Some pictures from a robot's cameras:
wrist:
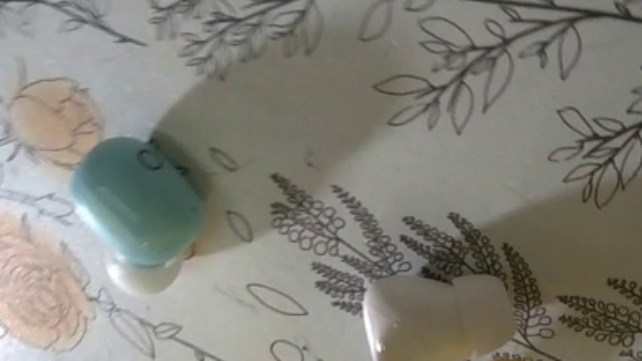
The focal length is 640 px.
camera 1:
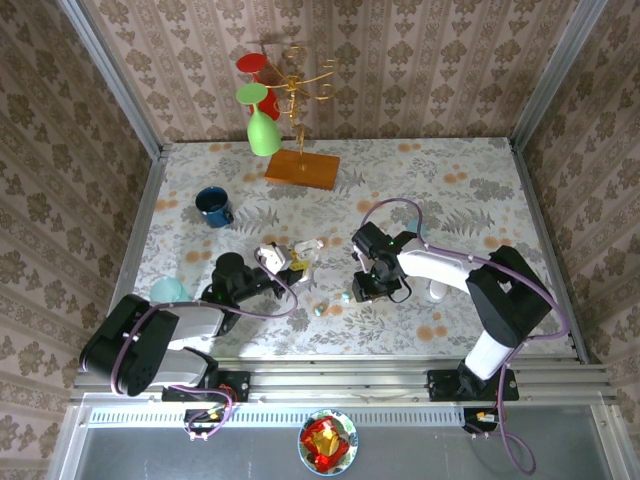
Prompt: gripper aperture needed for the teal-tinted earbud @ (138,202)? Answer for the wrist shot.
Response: roughly 1.7cm

